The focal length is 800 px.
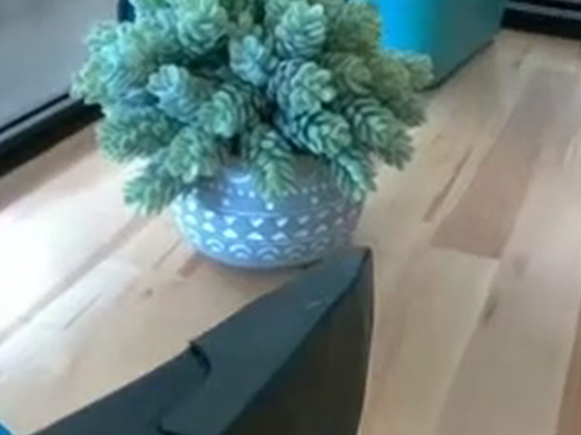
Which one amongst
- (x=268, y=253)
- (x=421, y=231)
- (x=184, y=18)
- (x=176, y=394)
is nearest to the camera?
(x=176, y=394)

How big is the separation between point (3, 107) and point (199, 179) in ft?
8.402

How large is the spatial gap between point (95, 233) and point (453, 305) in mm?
185

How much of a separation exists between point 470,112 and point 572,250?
7.08 inches

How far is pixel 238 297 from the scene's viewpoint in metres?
0.383

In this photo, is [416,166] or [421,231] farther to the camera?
[416,166]

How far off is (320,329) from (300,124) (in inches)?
9.87

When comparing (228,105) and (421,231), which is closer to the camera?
(228,105)

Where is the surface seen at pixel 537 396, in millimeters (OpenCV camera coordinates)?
(99, 73, 316)

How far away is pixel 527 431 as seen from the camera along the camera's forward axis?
301mm

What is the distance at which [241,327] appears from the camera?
8.5 cm

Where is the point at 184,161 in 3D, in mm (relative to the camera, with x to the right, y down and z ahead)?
(-39, -22, 327)

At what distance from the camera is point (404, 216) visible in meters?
0.439

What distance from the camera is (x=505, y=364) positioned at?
13.12 inches

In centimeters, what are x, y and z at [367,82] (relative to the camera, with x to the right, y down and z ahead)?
(3.3, -5.8, 34.5)

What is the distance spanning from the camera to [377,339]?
353mm

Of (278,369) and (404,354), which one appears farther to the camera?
(404,354)

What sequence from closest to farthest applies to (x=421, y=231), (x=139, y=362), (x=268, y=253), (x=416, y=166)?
(x=139, y=362) → (x=268, y=253) → (x=421, y=231) → (x=416, y=166)

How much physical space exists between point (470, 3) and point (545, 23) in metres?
0.171

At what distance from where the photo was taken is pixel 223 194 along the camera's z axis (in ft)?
1.176

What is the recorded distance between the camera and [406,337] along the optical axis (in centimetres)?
35.3

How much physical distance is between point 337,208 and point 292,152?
0.043 meters

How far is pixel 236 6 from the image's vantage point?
352 millimetres
